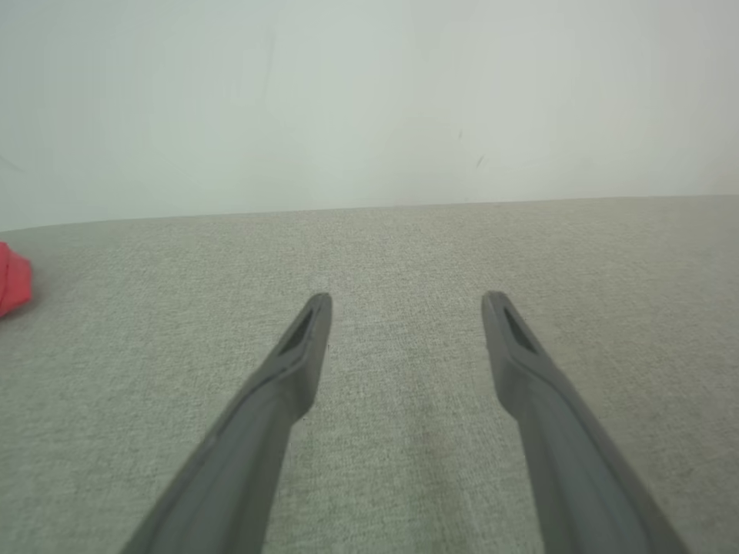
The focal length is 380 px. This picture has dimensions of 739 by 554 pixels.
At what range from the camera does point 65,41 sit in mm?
415

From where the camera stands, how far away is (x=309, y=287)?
23.9cm

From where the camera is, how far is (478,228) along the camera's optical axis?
1.048 ft

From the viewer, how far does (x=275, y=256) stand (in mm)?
276

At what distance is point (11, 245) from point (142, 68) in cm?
24.4

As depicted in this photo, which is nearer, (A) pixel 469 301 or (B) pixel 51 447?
(B) pixel 51 447

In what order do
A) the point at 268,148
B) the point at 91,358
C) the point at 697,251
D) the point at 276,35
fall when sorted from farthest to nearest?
the point at 268,148 → the point at 276,35 → the point at 697,251 → the point at 91,358

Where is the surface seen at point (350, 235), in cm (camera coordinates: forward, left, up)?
(30.9, 1.5, 3.4)

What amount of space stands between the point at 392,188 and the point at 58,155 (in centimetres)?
41.5

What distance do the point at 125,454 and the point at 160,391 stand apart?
3.1 cm

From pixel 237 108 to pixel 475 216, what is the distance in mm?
321

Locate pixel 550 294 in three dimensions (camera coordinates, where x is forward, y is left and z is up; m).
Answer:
(0.229, -0.116, -0.011)

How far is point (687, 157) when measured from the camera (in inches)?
22.86

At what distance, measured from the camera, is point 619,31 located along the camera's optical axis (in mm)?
471

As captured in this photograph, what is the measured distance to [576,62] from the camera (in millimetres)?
486

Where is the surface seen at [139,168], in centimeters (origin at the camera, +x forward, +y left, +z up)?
(49.0, 28.6, 13.6)

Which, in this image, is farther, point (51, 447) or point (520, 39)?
point (520, 39)

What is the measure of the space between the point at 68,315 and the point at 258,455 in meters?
0.218

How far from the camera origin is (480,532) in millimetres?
121

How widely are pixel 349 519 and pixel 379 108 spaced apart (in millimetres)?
474

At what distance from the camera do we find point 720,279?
0.798 ft

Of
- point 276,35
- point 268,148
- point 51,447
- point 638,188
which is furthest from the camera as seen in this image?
point 638,188

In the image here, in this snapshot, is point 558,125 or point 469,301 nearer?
point 469,301
